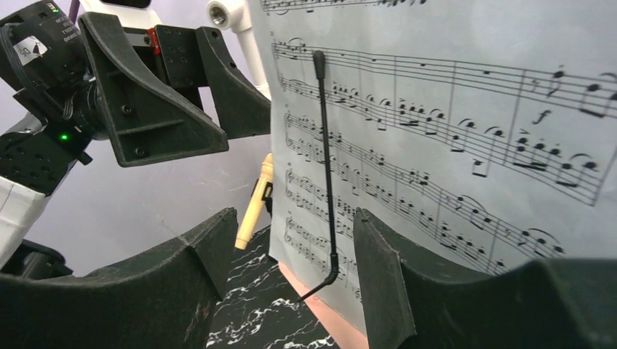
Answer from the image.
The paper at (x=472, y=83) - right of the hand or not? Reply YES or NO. YES
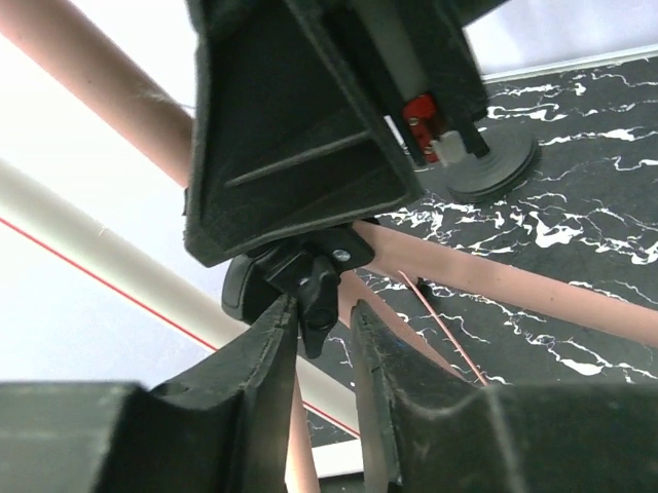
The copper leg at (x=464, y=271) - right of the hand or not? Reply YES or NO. YES
